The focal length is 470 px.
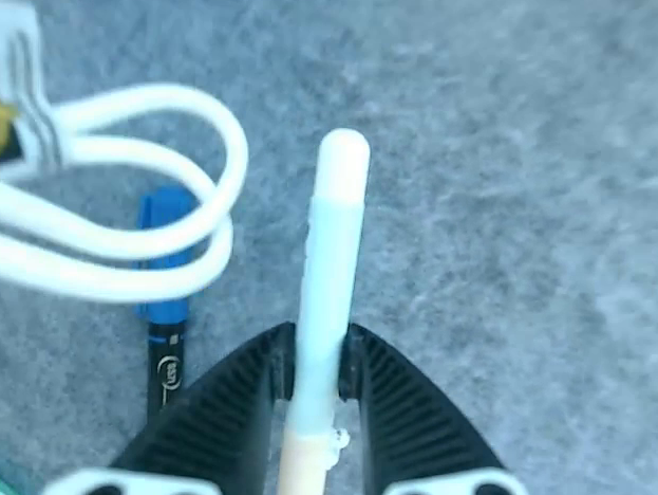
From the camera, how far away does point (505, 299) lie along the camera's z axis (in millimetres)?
146

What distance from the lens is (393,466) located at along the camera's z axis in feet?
0.27

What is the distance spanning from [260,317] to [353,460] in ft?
0.19

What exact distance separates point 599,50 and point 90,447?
20.5 cm

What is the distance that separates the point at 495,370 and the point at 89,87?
15.3 cm

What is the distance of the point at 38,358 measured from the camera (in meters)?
0.16

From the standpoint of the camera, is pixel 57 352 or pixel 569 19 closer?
pixel 569 19

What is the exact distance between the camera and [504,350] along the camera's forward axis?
0.487 feet

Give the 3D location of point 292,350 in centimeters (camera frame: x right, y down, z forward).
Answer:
(-0.9, 2.6, 12.0)

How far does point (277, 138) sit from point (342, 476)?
113mm

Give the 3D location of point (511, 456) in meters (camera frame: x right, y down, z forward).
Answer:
(0.060, 0.068, 0.154)

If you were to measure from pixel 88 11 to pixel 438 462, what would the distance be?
0.15m

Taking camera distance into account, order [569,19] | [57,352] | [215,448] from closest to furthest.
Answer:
[215,448]
[569,19]
[57,352]

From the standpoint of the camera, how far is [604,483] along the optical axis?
15.3cm

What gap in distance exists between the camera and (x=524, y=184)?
0.459 feet

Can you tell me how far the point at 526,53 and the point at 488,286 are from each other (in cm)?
6.8

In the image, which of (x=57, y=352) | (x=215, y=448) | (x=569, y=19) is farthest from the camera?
(x=57, y=352)

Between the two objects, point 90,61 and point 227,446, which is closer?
point 227,446

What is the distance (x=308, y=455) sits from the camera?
126 mm

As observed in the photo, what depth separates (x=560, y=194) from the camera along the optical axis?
139mm

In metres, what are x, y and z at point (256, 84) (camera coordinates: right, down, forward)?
(-0.022, -0.049, 0.143)

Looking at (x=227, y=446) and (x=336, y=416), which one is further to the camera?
(x=336, y=416)

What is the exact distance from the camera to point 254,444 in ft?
0.30
